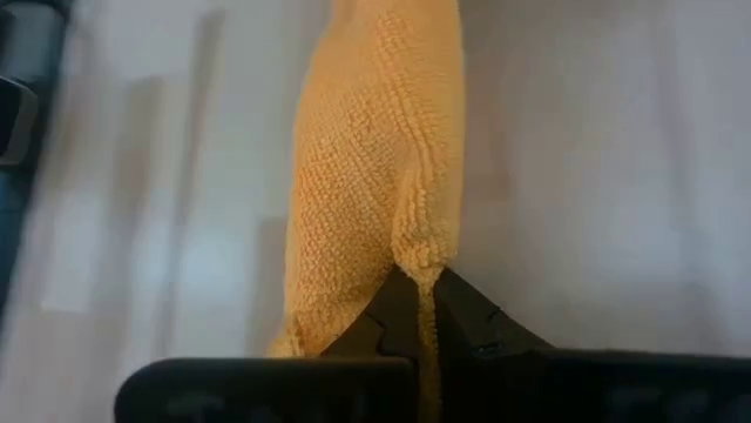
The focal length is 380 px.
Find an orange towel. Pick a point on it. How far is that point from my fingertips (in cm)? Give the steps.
Where the fingertips would meet: at (413, 278), depth ≈ 10.9 cm
Orange towel: at (379, 127), depth ≈ 9.9 cm
Ahead = object depth - fingertip depth = 9.9 - 10.9 = -1.0 cm
Right of the fingertips ≈ -1.0 cm
Down from the fingertips ≈ -4.1 cm
Total distance = √(ahead² + right² + down²) = √((-1.0)² + (-1.0)² + (-4.1)²) = 4.3 cm
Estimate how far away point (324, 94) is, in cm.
10.7
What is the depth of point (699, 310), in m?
0.08
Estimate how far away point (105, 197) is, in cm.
16.7
